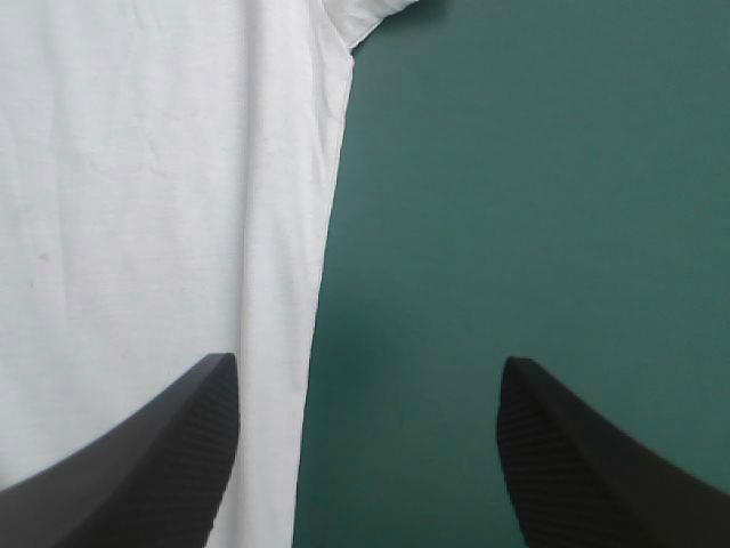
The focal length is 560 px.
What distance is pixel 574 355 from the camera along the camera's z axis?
30.4 centimetres

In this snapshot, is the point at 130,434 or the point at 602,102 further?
the point at 602,102

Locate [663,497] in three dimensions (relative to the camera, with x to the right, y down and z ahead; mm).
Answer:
(38, 31, 71)

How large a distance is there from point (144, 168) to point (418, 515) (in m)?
0.226

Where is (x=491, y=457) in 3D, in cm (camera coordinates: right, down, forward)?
(6.6, 10.9, 29.4)

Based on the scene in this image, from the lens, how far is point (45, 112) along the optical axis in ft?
0.965

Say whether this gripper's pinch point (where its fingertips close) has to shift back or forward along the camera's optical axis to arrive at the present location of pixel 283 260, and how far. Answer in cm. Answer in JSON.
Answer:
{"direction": "forward", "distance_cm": 17.3}

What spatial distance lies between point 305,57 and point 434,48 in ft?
0.247

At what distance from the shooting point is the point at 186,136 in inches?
11.80

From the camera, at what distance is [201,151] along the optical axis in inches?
11.79

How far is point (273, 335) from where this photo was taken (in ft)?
0.948

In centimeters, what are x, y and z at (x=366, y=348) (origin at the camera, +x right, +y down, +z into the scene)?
(0.2, 5.3, 29.5)

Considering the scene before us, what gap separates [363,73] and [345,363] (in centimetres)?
15.9

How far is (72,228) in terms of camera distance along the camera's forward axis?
28.4cm

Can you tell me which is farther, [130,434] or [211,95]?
[211,95]

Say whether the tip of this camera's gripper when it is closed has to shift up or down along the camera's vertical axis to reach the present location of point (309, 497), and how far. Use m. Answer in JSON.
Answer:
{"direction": "down", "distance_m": 0.093}

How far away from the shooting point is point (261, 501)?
271 mm

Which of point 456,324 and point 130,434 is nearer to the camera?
point 130,434

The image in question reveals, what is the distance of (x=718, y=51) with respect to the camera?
1.081 ft

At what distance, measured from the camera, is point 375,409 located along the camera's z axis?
29.2 centimetres

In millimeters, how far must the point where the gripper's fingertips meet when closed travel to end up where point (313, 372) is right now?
174

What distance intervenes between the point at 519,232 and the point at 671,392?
117mm

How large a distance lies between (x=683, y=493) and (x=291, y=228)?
242 millimetres

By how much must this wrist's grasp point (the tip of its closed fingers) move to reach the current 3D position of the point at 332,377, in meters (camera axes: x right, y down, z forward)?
(-0.018, 0.035, 0.170)

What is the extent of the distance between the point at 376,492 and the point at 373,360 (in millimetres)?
66
